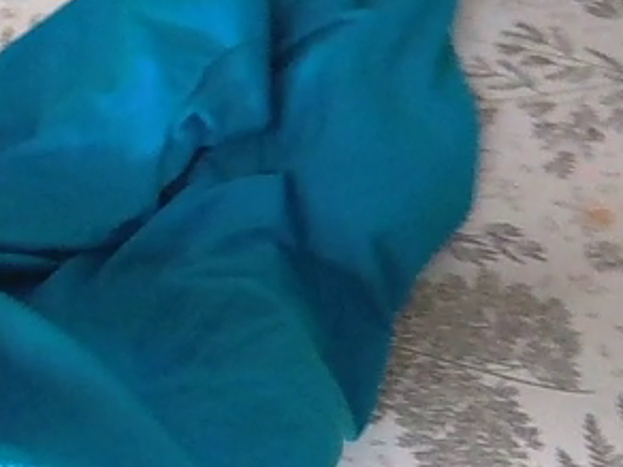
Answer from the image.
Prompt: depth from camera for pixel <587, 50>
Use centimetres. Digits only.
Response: 47.7

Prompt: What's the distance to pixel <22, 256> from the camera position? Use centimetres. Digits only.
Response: 38.8

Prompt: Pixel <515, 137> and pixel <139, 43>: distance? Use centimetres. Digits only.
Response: 19.8

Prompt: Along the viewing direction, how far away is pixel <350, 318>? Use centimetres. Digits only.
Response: 37.1

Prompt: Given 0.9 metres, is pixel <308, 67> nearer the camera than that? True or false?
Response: true

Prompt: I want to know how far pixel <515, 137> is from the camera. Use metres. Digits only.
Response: 0.448

